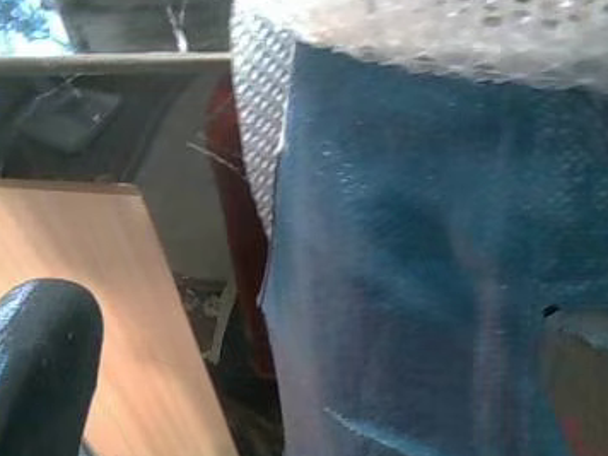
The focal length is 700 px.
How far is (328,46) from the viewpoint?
219mm

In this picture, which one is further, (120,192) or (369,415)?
(120,192)

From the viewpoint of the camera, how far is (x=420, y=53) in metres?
0.202

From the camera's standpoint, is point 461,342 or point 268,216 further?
point 268,216

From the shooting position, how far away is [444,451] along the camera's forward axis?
12.86 inches

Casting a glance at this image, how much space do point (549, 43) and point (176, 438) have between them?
643 millimetres

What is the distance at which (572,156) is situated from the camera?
0.214 meters

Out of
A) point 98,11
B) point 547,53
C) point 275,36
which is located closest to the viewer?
point 547,53

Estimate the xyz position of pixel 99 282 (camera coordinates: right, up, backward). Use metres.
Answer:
(-0.165, -0.044, -0.552)

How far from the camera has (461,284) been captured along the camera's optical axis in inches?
10.51

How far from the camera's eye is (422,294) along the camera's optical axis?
11.08 inches

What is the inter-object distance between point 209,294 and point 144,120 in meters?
0.169

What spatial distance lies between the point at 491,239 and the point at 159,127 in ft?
0.727

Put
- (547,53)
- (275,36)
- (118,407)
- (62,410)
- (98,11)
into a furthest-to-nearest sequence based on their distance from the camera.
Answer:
(118,407)
(98,11)
(275,36)
(547,53)
(62,410)

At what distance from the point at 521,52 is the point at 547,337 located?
11.3cm

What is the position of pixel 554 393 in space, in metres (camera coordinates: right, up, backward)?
(0.035, -0.023, -0.100)

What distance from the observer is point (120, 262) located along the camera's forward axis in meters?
0.525

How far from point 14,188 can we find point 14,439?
45.7cm

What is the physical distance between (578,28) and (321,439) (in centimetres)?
29.3

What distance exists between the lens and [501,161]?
0.735 feet

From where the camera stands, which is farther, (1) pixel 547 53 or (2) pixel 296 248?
(2) pixel 296 248

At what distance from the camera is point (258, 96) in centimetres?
31.0

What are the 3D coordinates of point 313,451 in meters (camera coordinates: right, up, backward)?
(0.005, -0.141, -0.436)
